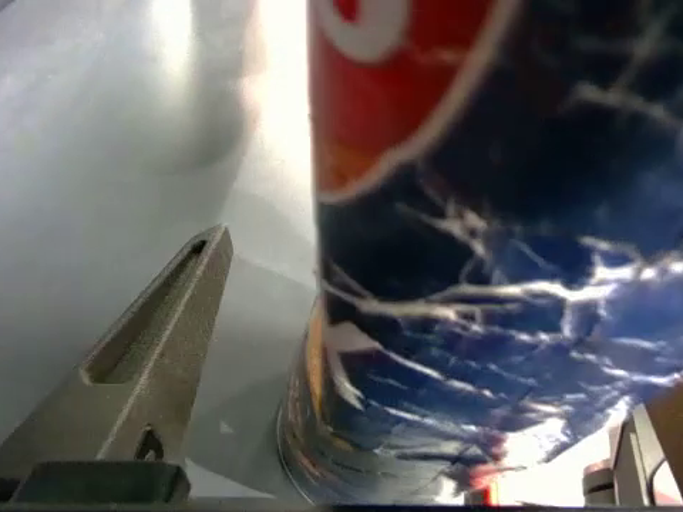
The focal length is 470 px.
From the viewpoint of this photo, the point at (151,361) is 8cm away.
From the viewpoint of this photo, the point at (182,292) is 10cm away.
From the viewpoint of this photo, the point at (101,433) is 7cm away.
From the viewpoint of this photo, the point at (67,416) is 7cm away.
